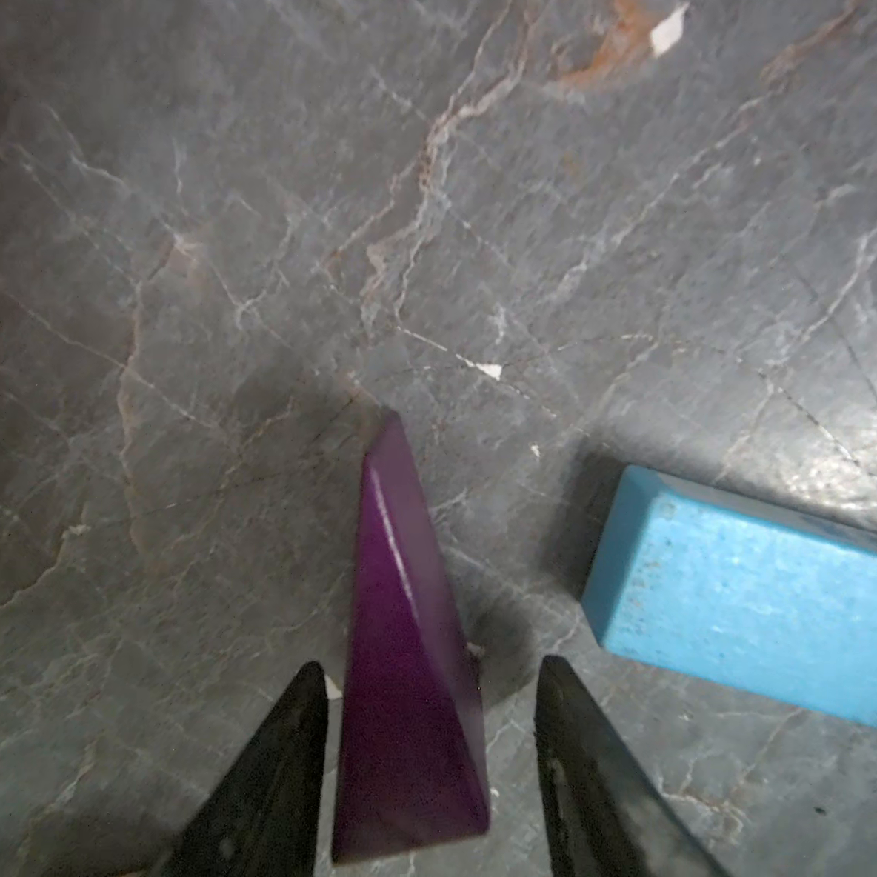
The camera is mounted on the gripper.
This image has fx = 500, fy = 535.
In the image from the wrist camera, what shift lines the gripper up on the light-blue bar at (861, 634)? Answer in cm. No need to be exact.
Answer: To point right at the light-blue bar at (861, 634), I need to shift 7 centimetres right and 2 centimetres up.
